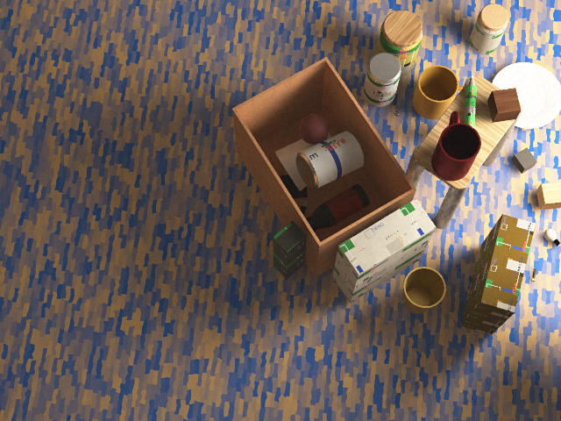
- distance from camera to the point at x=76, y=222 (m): 1.99
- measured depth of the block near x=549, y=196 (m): 1.96
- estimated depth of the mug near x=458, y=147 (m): 1.76
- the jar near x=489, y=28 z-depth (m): 1.99
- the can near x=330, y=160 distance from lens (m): 1.84
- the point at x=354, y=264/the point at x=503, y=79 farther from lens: point at x=503, y=79
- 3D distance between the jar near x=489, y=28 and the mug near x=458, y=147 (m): 0.35
